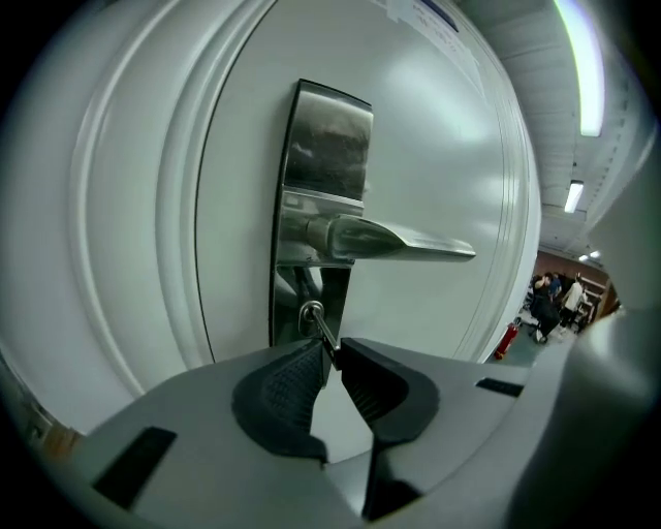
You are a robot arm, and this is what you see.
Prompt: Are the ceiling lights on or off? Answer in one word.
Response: On

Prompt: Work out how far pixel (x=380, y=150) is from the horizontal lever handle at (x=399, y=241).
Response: roughly 0.108 meters

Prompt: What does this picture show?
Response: A gripper holds a small metal object at the lock below a silver lever handle on a pale door, with a lit room and people in the background.

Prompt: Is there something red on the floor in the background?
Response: Yes, a red object.

